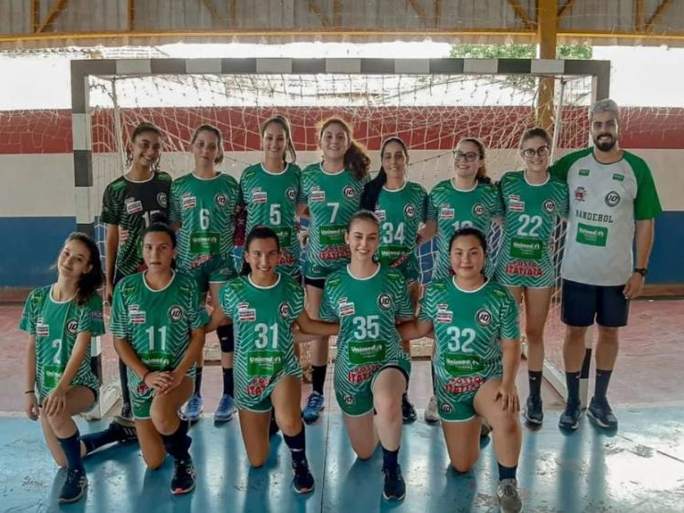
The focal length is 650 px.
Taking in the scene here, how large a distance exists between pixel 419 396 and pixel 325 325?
1.68 m

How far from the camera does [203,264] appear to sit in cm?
316

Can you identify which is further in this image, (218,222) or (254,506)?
(218,222)

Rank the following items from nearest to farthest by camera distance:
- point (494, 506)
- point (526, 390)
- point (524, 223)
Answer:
point (494, 506)
point (524, 223)
point (526, 390)

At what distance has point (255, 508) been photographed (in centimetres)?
261

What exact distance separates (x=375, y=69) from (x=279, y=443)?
1973 mm

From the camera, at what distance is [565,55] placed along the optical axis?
819cm

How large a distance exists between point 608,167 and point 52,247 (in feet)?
20.1

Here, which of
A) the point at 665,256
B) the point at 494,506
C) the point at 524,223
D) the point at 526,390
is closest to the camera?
the point at 494,506

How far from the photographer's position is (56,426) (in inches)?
105

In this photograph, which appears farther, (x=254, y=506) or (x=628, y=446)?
(x=628, y=446)

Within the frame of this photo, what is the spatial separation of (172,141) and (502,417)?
4.06 m

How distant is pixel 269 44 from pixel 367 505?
5.23m

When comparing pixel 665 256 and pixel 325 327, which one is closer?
pixel 325 327

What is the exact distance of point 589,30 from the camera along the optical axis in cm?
659

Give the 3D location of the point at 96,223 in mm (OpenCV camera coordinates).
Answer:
(-1362, -184, 3640)

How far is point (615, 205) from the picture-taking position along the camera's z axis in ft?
10.2

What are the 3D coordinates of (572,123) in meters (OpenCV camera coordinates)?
(1.80, -1.04, 5.08)

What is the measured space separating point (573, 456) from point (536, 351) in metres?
0.53

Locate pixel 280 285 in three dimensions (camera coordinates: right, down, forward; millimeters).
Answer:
(-257, 123, 2723)

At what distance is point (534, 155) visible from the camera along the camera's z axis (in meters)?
3.06

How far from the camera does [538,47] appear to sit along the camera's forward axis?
666 centimetres

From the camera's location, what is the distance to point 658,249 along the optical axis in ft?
24.2
